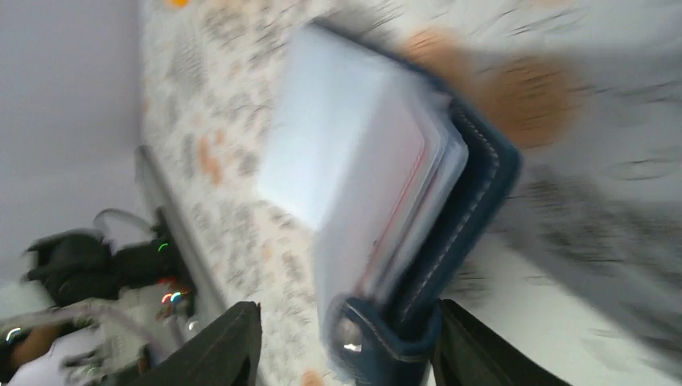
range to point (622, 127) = 8.6 cm
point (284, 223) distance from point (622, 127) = 18.9 cm
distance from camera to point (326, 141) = 16.5 cm
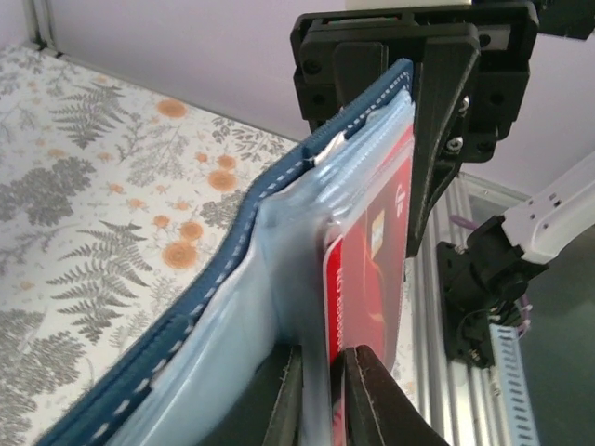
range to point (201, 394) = 6.6 cm
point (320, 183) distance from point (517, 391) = 56.0 cm
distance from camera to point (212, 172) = 60.8 cm
